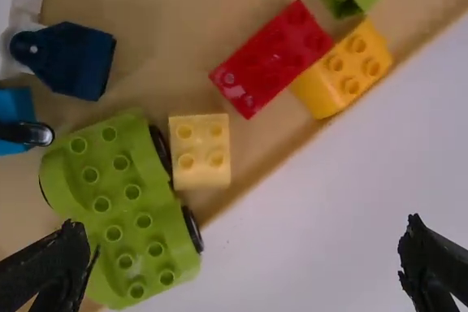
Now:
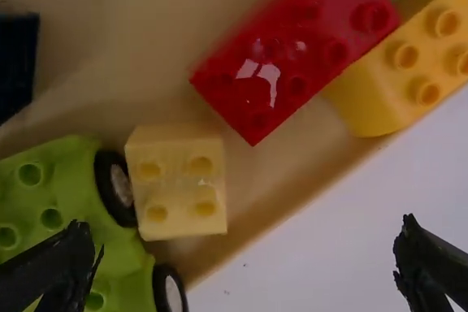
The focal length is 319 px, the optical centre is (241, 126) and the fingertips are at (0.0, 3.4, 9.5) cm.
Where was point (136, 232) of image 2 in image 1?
[171, 179]
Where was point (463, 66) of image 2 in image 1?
[371, 71]
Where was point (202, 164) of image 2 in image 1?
[215, 131]
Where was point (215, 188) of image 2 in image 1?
[223, 146]
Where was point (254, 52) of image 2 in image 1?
[249, 61]
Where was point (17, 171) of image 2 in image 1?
[101, 131]
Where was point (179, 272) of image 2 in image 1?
[195, 219]
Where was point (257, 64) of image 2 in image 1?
[251, 68]
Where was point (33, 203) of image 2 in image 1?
[109, 153]
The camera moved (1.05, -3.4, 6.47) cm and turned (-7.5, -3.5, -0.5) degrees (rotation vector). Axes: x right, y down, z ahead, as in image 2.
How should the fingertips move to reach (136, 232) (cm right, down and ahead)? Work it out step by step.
Same point in image 1: (171, 179)
Lens distortion: small
With the camera's turn undone = (171, 179) rotated by (7.5, 3.5, 0.5) degrees = (192, 136)
Parallax in y = 136 - 232 = -96 px
Pixels from centre = 136 - 126 = 10 px
Depth = (focal length * move down - pixels from centre * move ahead) / parallax = (319 * (-3.4) - 10 * 6.47) / (-96) = (-1084.6 - 64.7) / (-96) = -1149.3 / (-96) = 12.0 cm
Right of the camera = (x - centre x) * depth / focal length = (136 - 241) * 12.0 / 319 = -3.9 cm
Down from the camera = (y - centre y) * depth / focal length = (232 - 126) * 12.0 / 319 = 4.0 cm
From the fingertips = (right, down, depth) - fingertips = (-3.9, 4.0, 12.0) - (0.0, 3.4, 9.5) = (-3.9, 0.6, 2.5) cm
Between the fingers? no
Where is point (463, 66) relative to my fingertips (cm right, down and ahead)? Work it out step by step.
Same point in image 1: (371, 71)
Lens distortion: small
With the camera's turn undone = (371, 71) rotated by (7.5, 3.5, 0.5) degrees = (400, 26)
Parallax in x = 400 - 463 = -63 px
Pixels from centre = 400 - 241 = 159 px
Depth = (focal length * move right - pixels from centre * move ahead) / parallax = (319 * 1.05 - 159 * 6.47) / (-63) = (334.95 - 1028.73) / (-63) = -693.78 / (-63) = 11.0 cm
Right of the camera = (x - centre x) * depth / focal length = (463 - 241) * 11.0 / 319 = 7.7 cm
Down from the camera = (y - centre y) * depth / focal length = (66 - 126) * 11.0 / 319 = -2.1 cm
From the fingertips = (right, down, depth) - fingertips = (7.7, -2.1, 11.0) - (0.0, 3.4, 9.5) = (7.7, -5.5, 1.5) cm
Between the fingers? no
